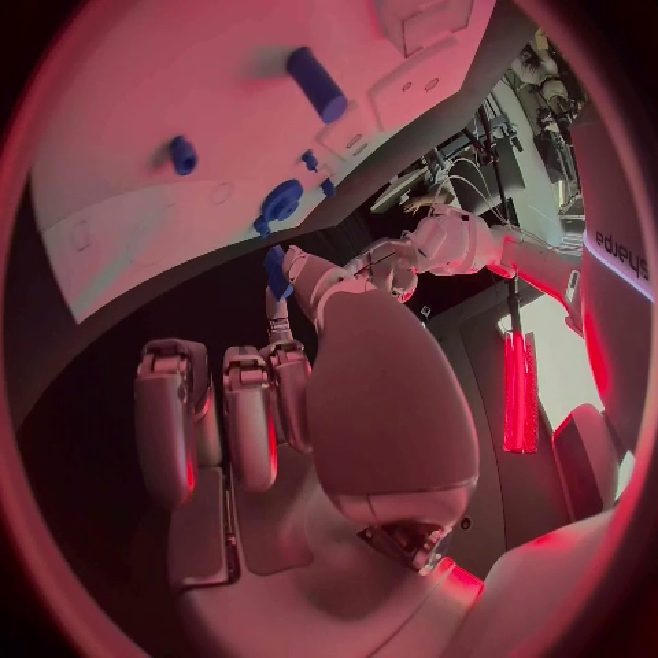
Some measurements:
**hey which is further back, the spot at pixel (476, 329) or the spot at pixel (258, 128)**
The spot at pixel (476, 329).

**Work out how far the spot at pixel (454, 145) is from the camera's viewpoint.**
Around 793 mm.

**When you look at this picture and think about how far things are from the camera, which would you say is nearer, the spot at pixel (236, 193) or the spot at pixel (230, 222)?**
The spot at pixel (236, 193).

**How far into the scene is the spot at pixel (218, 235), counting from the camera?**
Around 193 mm.

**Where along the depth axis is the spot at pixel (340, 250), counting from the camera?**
Around 1666 mm.

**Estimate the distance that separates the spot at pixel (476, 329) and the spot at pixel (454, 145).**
Around 1646 mm.

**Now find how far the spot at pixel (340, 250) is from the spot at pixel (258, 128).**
Around 1654 mm.

